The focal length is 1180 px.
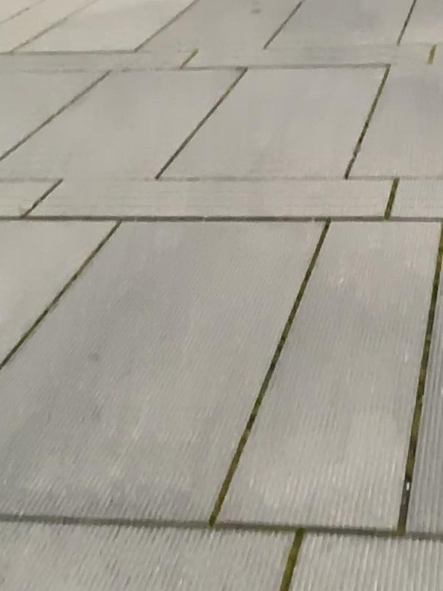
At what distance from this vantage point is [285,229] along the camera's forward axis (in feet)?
13.0

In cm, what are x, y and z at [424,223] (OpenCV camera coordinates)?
(67, -23, 387)

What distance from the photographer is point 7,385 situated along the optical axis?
124 inches

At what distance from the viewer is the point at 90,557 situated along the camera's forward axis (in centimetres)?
247

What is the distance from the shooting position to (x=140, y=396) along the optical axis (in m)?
3.03

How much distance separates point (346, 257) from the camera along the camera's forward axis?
145 inches

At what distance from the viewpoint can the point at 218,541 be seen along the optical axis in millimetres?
2471

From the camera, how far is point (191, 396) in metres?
3.01

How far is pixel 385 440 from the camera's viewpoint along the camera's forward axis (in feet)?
8.98

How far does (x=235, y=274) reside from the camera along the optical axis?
3.67 metres
